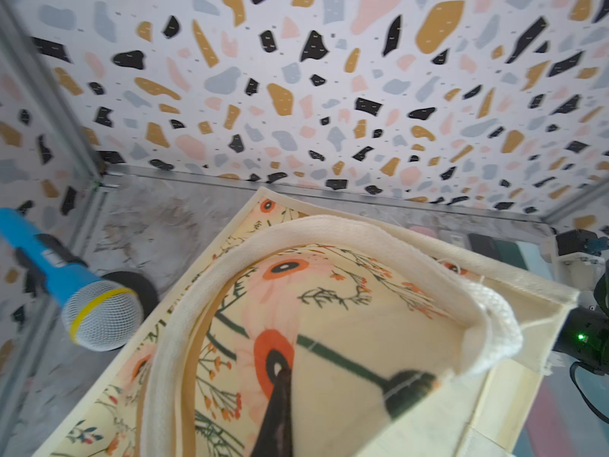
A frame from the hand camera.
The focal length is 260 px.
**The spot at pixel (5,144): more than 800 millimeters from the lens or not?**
no

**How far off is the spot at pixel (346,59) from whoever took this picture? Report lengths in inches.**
16.1 inches

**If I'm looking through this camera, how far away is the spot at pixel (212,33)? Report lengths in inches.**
14.5 inches

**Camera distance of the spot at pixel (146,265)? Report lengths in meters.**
0.434 meters

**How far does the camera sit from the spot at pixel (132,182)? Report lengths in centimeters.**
50.8 centimeters

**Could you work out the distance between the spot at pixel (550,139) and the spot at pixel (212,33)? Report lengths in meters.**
0.690 meters

